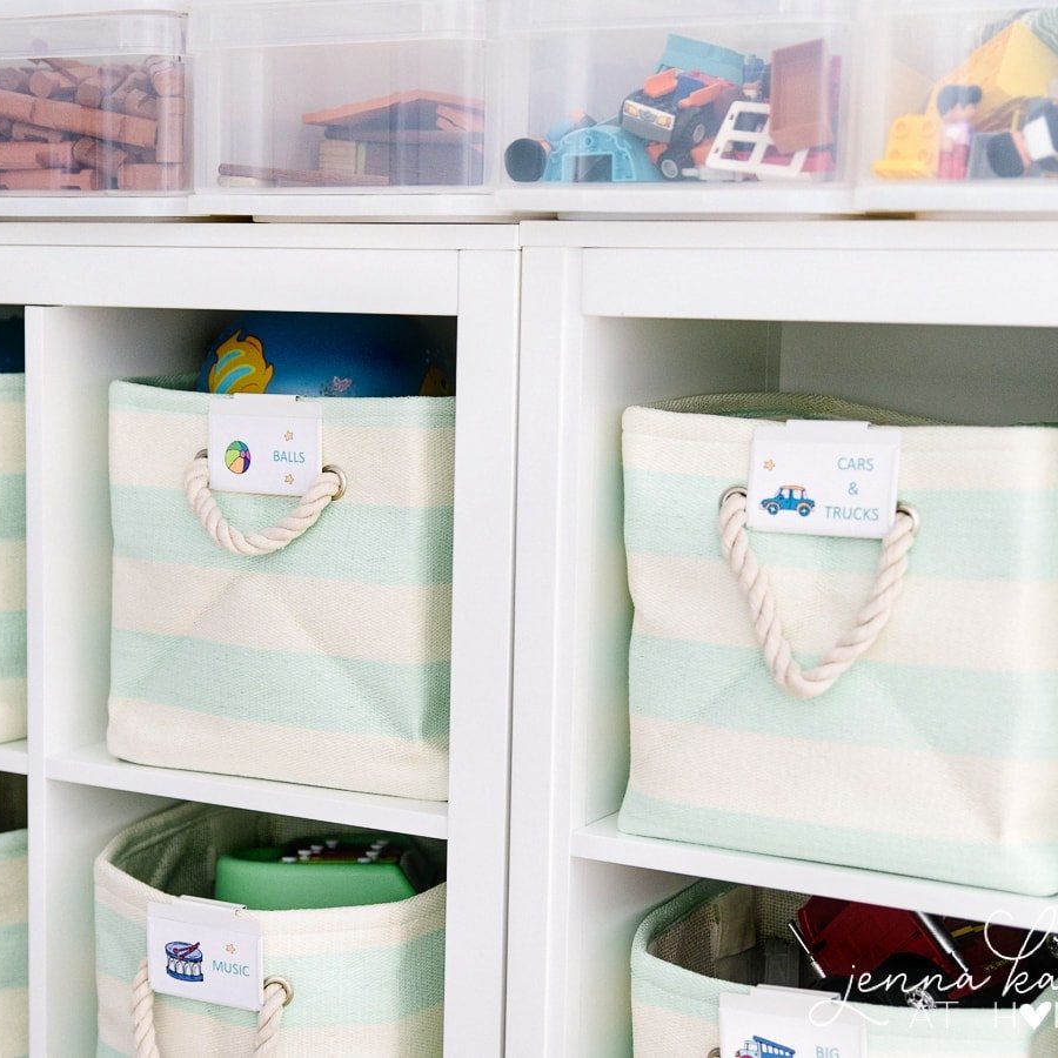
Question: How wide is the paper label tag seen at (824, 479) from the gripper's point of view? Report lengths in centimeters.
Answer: roughly 9.6 cm

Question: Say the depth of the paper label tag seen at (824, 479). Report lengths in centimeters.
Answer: It's about 178.6 cm away.

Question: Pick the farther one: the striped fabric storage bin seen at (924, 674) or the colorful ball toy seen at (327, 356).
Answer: The colorful ball toy is the farther one.

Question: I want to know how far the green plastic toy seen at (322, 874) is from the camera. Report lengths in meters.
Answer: About 2.082 m.

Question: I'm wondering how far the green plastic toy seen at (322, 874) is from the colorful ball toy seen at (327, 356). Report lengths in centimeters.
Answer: About 39.0 cm, straight-line.

